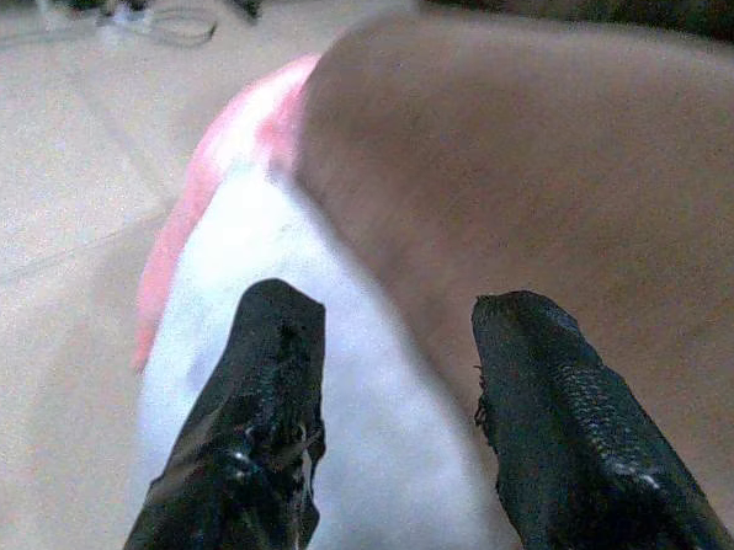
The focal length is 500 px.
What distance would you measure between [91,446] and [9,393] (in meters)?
0.140

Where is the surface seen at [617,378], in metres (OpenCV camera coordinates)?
(0.034, 0.014, 0.068)

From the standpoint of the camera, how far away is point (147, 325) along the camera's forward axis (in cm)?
62.9

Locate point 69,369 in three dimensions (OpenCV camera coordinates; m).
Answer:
(-0.389, 0.124, 0.647)

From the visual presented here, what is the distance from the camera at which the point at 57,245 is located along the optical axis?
2.594ft

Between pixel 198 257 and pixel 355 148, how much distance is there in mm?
130

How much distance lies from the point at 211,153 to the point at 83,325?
393 millimetres

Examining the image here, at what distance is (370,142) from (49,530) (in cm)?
52.9

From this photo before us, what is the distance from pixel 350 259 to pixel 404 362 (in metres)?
0.085

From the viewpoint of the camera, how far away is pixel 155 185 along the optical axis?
898 millimetres

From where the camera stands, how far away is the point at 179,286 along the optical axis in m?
0.310

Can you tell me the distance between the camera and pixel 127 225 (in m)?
0.830

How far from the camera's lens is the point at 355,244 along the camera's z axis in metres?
0.311

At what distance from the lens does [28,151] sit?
929mm

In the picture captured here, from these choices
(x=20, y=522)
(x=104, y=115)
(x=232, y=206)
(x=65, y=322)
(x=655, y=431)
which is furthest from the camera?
(x=104, y=115)

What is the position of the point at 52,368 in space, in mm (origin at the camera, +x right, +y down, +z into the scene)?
(-411, 122, 647)

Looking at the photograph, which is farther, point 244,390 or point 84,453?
point 84,453

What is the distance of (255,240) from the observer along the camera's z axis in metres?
0.283

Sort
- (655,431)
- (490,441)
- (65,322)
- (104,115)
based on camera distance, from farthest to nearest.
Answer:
(104,115) → (65,322) → (490,441) → (655,431)

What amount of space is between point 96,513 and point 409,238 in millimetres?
492

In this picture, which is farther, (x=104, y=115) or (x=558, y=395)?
(x=104, y=115)

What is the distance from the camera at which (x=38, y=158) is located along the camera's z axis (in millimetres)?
918
